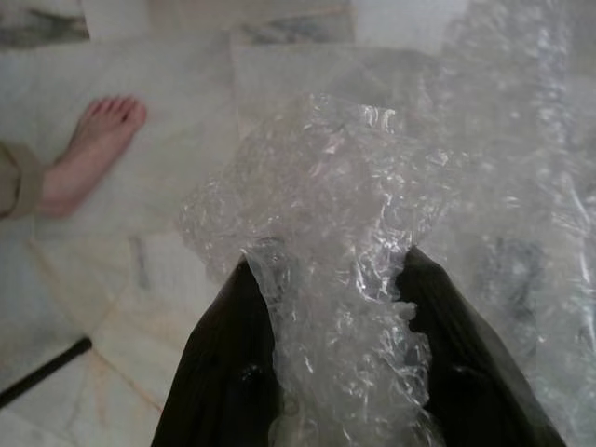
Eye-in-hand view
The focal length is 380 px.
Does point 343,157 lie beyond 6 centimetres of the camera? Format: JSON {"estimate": true}
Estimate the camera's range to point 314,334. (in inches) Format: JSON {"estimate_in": 2.6}
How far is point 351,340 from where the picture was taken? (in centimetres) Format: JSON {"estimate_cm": 6.4}
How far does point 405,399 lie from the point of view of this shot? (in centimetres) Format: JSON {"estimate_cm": 6.0}
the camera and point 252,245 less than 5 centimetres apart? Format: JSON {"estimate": false}
